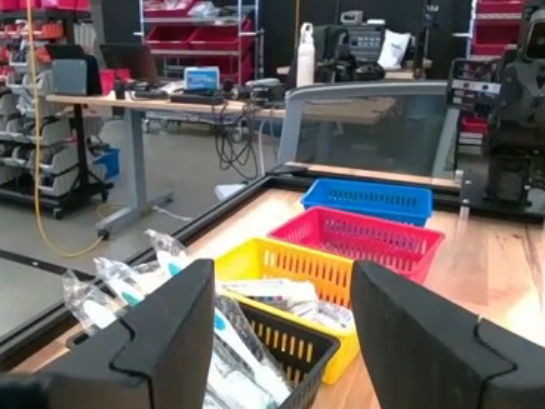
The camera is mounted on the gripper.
The red basket seen at column 354, row 236, left or right of the fingertips, and how much? (Unit: meters)
Answer:
0.115 m right
In the direction the gripper is pointing, how far off is the yellow basket seen at column 262, row 258? (Unit: meters)
Answer:
Approximately 0.338 m
How far forward along the gripper's pointing direction does the red basket seen at column 354, row 236 sit relative to the gripper's fingertips? (Unit: meters)
Answer:
Approximately 0.401 m
I'm aiming for the black basket seen at column 302, row 347: left or right from here?
Answer:
Right
If we only count the gripper's forward direction, how far is the black basket seen at column 302, row 347 from the fingertips? (Unit: meters)
Answer:
Approximately 0.185 m
how about the black basket seen at column 302, row 347, up or down from the gripper's centerline in the gripper cam?
Answer:
Down
